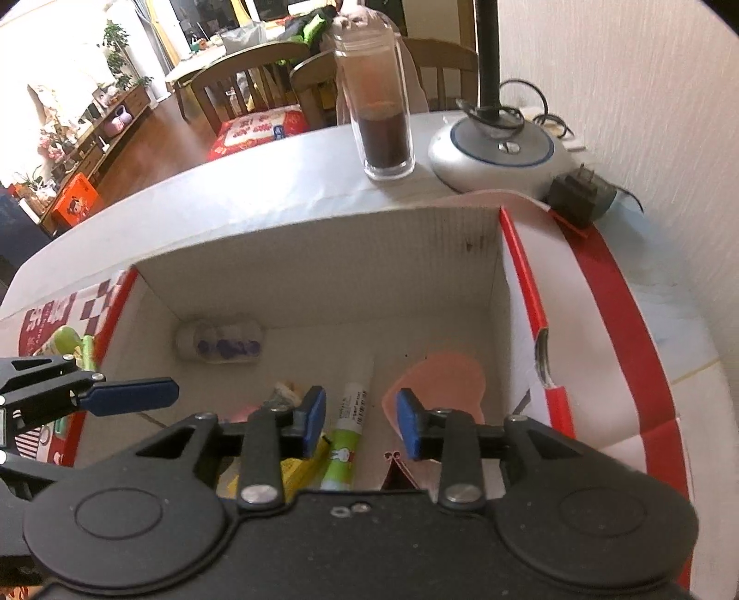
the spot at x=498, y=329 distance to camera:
8.8 in.
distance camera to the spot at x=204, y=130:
90.8 in.
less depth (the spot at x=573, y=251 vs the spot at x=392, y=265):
The spot at x=392, y=265.
